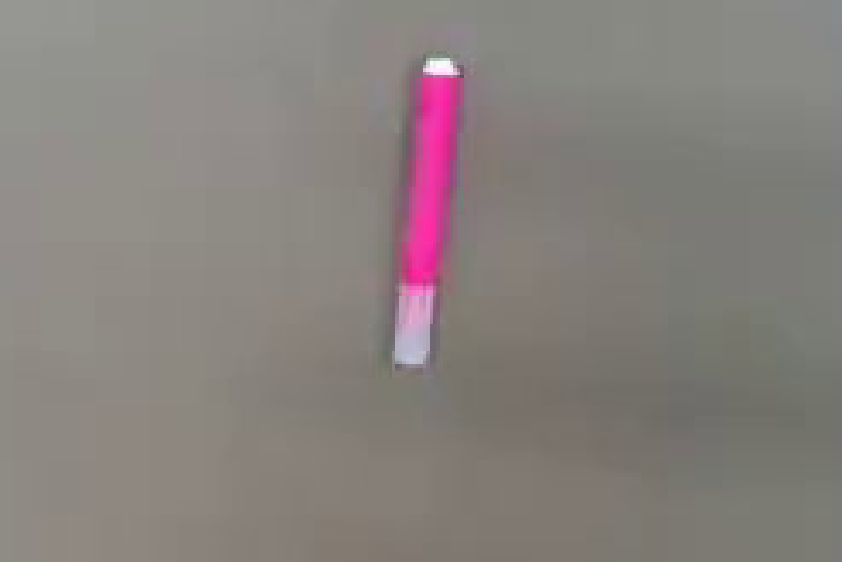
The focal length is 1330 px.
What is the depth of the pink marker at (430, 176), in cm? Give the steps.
Real span ≈ 13.3 cm
Endpoints: (413, 367), (442, 58)
Span in the image = √((442 - 413)² + (367 - 58)²) = 310 px
Depth = focal length · real span / span in the image = 1330 · 13.3 / 310 = 57.1 cm
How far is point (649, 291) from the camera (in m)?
0.582
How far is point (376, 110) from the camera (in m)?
0.565
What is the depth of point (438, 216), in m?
0.565
